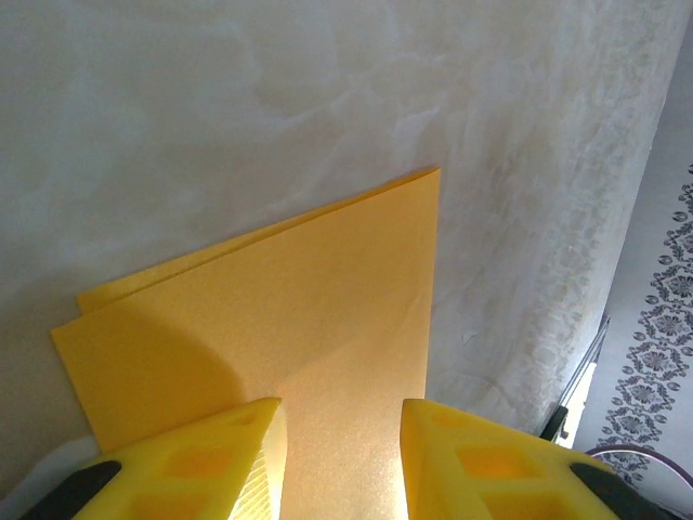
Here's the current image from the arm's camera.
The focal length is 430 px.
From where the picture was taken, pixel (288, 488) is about one hundred eight millimetres away.
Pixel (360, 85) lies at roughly eighty-eight millimetres from the camera.
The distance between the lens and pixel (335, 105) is eighty-four millimetres.
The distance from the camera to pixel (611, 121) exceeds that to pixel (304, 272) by one hundred ninety millimetres.
